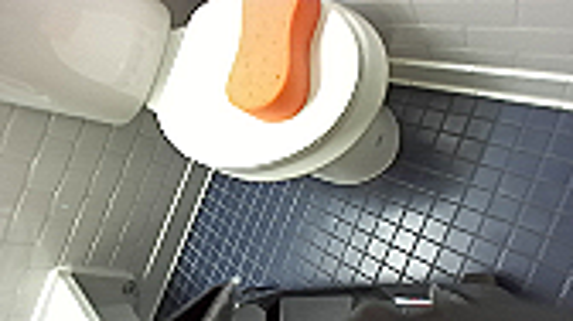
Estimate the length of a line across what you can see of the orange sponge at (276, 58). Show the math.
Actual span ~ 11.1 cm
Edges: (237, 54), (308, 63)
Span in pixels = sqrt((308 - 237)**2 + (63 - 54)**2) = 72 px
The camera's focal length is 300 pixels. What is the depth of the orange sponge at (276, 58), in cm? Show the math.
Distance from the camera = focal length * actual span / span in pixels = 300 * 11.1 / 72 = 46.2 cm
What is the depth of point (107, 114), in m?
0.76
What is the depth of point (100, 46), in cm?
66.4
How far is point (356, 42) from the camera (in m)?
0.43
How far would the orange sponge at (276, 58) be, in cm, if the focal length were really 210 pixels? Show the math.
Distance from the camera = focal length * actual span / span in pixels = 210 * 11.1 / 72 = 32.4 cm
